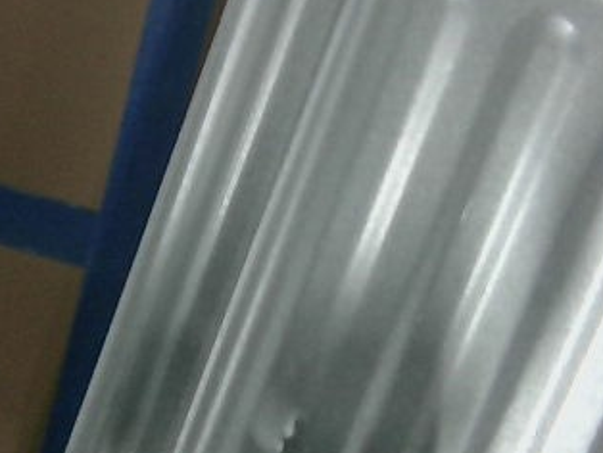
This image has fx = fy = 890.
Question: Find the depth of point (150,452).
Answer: ~15.4 centimetres

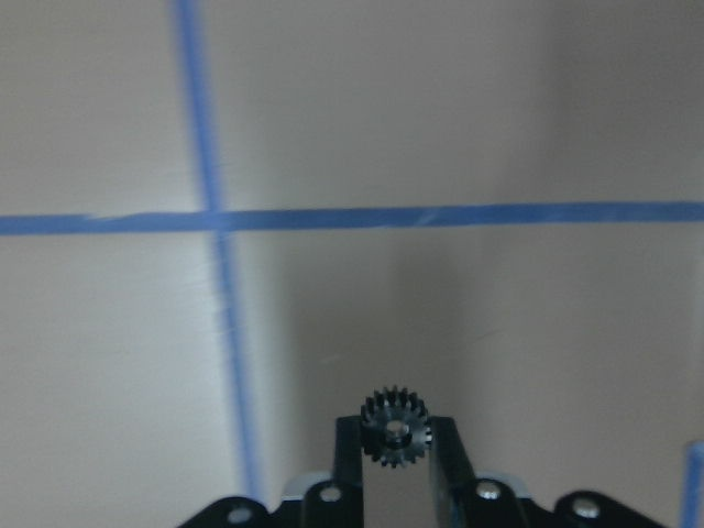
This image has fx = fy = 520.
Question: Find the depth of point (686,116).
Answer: ~25.2 centimetres

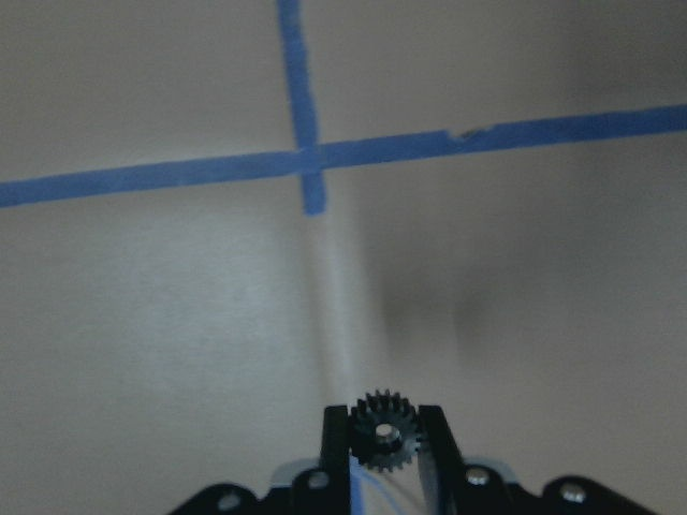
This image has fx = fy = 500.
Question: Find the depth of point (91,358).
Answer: ~21.3 centimetres

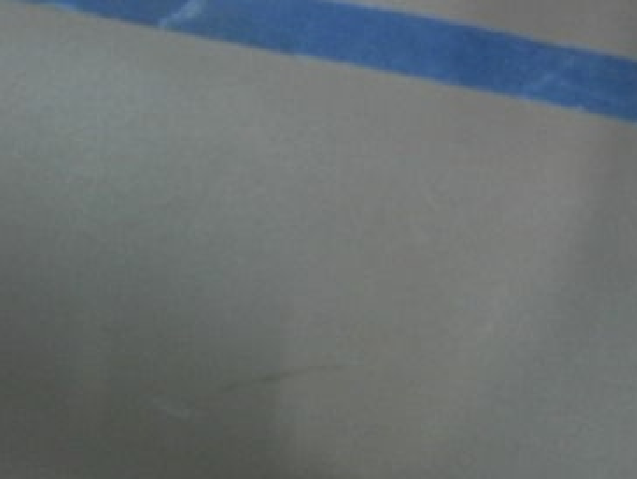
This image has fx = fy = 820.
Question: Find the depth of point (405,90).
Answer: ~14.9 centimetres

